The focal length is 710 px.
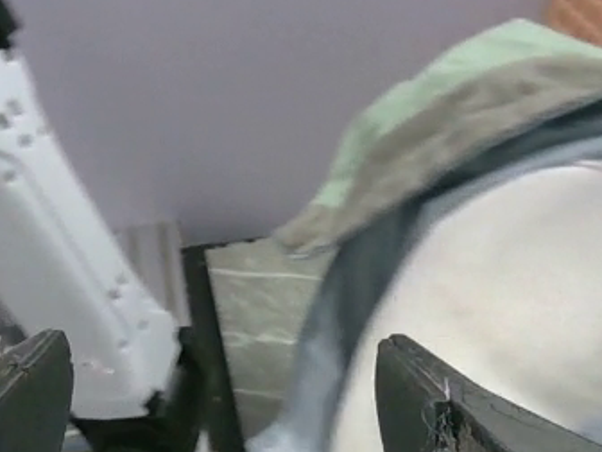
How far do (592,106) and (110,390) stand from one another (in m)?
0.26

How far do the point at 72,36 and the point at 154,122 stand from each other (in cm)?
10.7

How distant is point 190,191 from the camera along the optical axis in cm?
70.2

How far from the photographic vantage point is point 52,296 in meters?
0.33

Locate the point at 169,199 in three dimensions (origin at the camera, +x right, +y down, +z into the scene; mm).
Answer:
(-133, -26, 703)

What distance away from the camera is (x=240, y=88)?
0.64 m

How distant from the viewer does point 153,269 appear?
2.208 ft

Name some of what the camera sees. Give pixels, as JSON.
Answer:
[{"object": "pillow", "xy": [541, 305]}]

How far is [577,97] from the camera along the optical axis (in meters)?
0.28

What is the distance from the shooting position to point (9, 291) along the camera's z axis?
1.065 feet

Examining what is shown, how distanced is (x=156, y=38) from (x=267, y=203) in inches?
8.28

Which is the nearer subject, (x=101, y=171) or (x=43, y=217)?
(x=43, y=217)

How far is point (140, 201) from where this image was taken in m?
0.70

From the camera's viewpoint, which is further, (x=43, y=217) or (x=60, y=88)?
(x=60, y=88)

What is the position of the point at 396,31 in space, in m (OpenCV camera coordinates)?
(0.084, -0.172, 0.641)

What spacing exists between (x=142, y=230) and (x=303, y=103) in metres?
0.21

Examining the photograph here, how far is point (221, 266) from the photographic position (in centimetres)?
68.1
